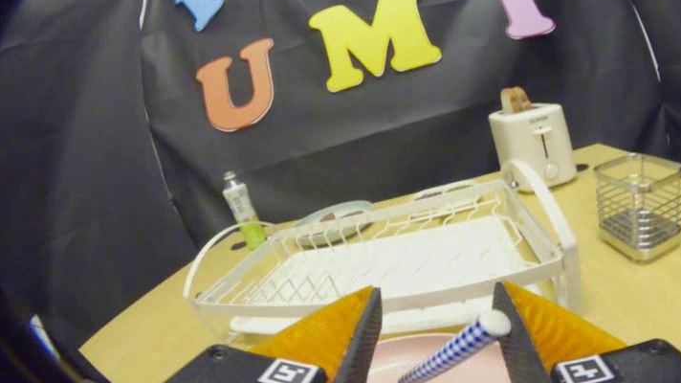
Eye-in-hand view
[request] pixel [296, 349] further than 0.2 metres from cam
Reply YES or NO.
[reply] NO
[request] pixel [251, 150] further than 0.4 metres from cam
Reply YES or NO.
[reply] YES
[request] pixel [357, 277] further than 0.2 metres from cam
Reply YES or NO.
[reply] YES
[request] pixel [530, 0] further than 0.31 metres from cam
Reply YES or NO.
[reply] YES
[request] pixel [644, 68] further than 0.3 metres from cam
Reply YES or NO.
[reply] YES
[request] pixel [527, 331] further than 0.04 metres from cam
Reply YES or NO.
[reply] YES
